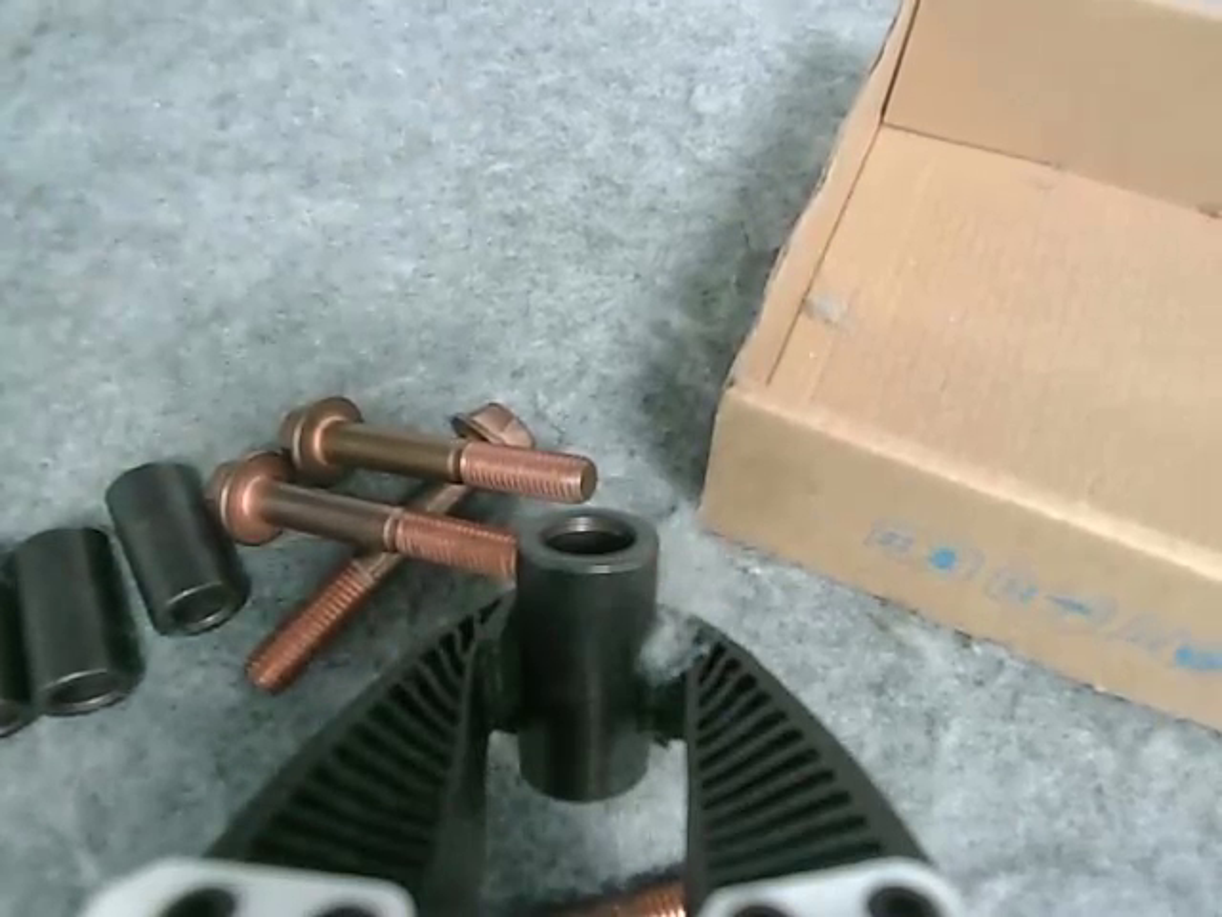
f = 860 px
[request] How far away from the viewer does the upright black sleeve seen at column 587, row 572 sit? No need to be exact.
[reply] Approx. 11 centimetres
